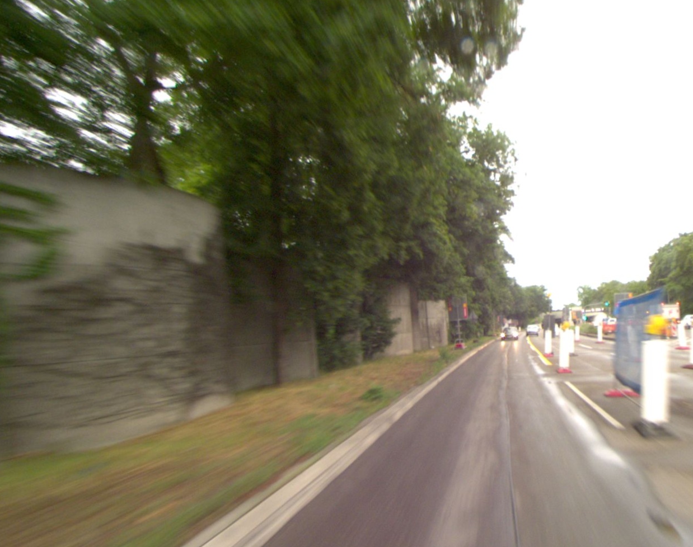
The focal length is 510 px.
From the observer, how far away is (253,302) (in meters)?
15.1

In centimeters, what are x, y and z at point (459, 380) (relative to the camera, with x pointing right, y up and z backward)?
(345, -326, -1508)

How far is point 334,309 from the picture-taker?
16107 millimetres

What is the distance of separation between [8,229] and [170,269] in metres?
2.15

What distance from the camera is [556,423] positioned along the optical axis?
7.80 meters

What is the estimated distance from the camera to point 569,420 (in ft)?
25.6

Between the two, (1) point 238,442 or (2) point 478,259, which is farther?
(2) point 478,259

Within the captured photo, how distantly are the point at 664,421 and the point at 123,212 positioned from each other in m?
9.17

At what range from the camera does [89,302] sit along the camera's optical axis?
9.48 m

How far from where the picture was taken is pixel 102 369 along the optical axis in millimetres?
9471

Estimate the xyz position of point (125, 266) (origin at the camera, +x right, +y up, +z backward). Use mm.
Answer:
(-3387, 39, -9916)

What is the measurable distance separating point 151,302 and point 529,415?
6873 millimetres

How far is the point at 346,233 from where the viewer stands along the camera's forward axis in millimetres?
16745

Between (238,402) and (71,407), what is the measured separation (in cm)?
365

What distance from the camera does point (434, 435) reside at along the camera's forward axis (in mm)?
7697

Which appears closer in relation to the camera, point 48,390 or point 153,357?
point 48,390

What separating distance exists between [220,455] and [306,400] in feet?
15.7

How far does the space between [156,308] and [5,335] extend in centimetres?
194

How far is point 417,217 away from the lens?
65.4 ft

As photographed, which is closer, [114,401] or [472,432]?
[472,432]

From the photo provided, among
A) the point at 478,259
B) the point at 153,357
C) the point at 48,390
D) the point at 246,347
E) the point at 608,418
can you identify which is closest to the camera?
the point at 608,418

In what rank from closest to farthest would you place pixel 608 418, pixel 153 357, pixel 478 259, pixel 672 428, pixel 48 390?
pixel 672 428 → pixel 608 418 → pixel 48 390 → pixel 153 357 → pixel 478 259

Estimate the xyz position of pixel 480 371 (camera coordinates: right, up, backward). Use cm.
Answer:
(476, -346, -1736)
